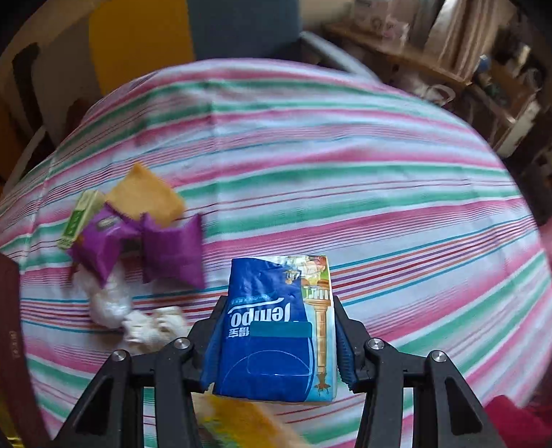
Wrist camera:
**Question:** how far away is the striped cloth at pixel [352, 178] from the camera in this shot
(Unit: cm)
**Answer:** About 21.5 cm

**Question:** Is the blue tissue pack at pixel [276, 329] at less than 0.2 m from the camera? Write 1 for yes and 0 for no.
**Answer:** 1

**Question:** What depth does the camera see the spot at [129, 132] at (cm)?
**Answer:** About 26.0 cm

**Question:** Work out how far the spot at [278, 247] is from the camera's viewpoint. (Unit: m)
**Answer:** About 0.177 m

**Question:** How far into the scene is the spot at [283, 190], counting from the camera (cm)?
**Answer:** About 20.6 cm

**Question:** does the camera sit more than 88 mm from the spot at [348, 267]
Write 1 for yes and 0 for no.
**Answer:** 1

